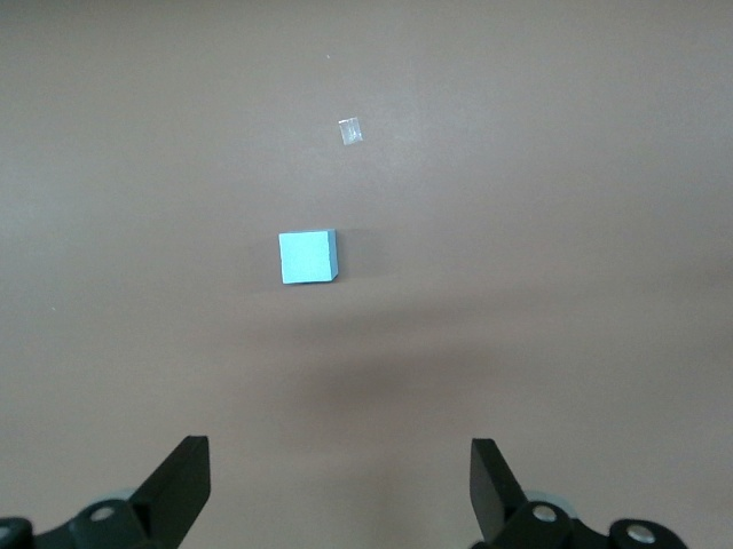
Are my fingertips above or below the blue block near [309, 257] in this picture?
In the picture, the fingertips are below the blue block near [309, 257].
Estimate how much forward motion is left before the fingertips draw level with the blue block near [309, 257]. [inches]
I'd say 15.2 in.
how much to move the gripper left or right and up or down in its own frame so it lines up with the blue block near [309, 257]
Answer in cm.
Move the gripper 6.4 cm left and 5.5 cm up.
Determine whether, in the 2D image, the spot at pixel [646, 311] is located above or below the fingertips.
The spot at pixel [646, 311] appears above the fingertips in the 2D image.
